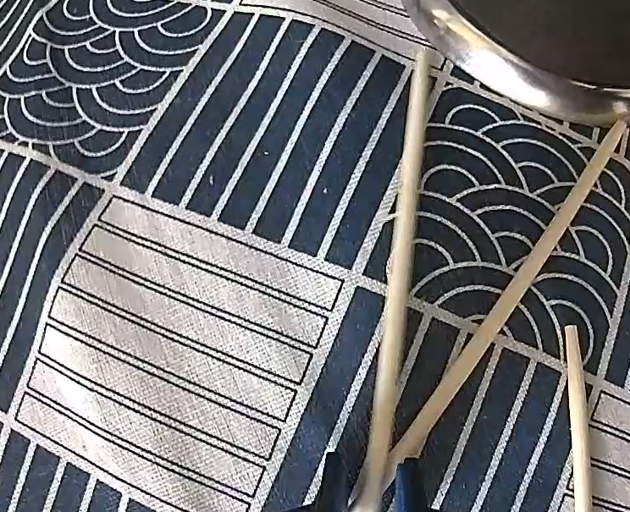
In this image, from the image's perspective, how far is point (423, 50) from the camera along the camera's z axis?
0.524 ft

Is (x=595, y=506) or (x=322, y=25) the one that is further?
(x=322, y=25)

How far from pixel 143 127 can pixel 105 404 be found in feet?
0.267

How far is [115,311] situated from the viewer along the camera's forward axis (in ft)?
0.438

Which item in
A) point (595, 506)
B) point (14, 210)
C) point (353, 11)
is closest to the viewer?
point (595, 506)

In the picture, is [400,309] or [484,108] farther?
[484,108]

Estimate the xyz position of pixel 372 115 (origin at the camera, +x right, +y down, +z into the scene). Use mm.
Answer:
(16, -42, 151)

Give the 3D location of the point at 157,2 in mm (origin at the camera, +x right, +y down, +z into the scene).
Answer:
(-58, -93, 167)

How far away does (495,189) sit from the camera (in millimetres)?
144

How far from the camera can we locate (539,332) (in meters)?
0.132

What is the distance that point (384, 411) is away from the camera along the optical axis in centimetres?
12.4

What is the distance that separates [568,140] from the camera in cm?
15.1

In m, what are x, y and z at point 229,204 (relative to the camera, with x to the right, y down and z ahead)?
(-0.024, -0.015, 0.143)

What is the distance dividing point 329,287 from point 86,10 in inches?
5.54

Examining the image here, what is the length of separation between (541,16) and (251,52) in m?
0.088

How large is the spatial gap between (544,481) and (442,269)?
64 millimetres

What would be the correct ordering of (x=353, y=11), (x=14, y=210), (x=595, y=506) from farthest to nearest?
1. (x=353, y=11)
2. (x=14, y=210)
3. (x=595, y=506)

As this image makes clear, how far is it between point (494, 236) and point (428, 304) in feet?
0.092

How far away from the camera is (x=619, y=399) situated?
126 millimetres

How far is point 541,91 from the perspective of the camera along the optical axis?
150 millimetres

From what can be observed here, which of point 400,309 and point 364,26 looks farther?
point 364,26

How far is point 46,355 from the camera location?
0.130 m

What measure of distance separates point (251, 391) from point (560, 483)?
0.284 feet
